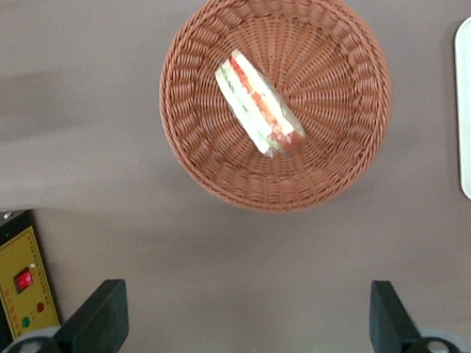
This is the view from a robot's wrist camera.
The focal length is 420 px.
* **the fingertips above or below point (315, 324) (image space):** above
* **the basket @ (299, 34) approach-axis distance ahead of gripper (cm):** 41.3
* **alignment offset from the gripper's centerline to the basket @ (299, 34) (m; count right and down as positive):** (0.037, -0.145)
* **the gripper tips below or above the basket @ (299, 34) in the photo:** below
